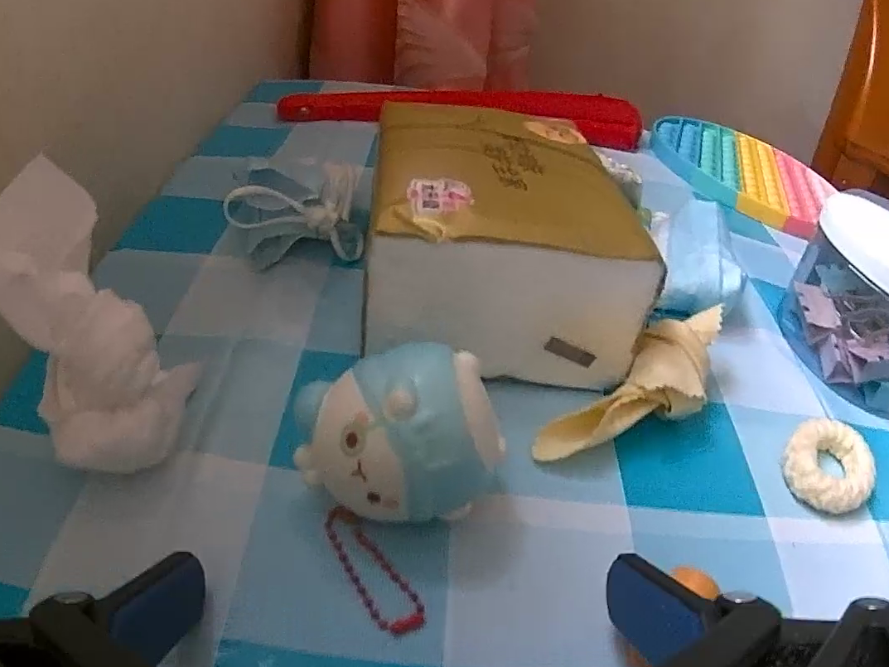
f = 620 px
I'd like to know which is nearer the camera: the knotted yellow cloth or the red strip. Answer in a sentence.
The knotted yellow cloth is in front.

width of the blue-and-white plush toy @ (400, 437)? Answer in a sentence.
My estimate is 56 mm.

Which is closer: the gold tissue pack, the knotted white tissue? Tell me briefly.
The knotted white tissue, by the look of it.

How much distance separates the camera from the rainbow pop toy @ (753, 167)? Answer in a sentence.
The depth is 434 mm.

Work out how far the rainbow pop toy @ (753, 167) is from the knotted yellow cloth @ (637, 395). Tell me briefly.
Looks like 382 mm.

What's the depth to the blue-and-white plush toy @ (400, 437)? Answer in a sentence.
It's 145 mm away.

